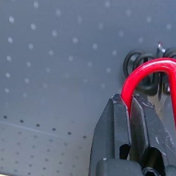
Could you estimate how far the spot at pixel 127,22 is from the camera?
Roughly 21.1 centimeters
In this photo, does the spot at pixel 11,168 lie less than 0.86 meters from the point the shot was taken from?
Yes
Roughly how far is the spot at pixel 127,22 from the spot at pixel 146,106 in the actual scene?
Roughly 13.7 centimeters
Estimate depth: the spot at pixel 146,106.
Roughly 10.1 centimeters
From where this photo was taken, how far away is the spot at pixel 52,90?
Roughly 26.8 centimeters
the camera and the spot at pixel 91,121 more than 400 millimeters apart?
No
